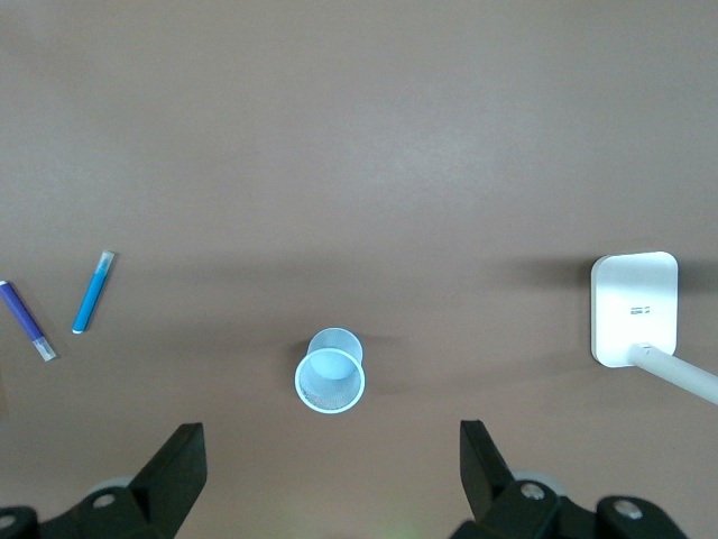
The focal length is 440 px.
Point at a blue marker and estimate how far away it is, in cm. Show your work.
Pixel: (103, 266)
Endpoints: (77, 332), (109, 252)
Size in the image = sqrt((109 - 77)**2 + (332 - 252)**2) = 86 px
Actual size ~ 12.9 cm
Distance from the camera = focal length * actual size / size in the image = 440 * 12.9 / 86 = 66.0 cm
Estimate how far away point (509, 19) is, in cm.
57.7
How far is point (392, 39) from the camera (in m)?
0.58
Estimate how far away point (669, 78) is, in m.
0.59
